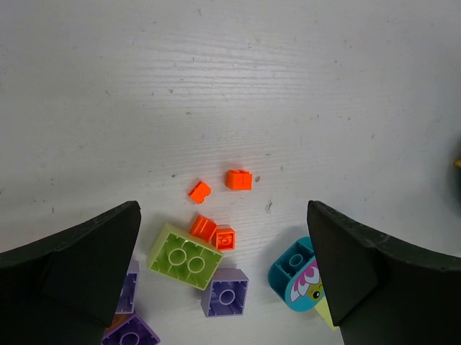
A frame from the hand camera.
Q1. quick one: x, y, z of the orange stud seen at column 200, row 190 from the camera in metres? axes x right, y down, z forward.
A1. -0.025, 0.011, 0.219

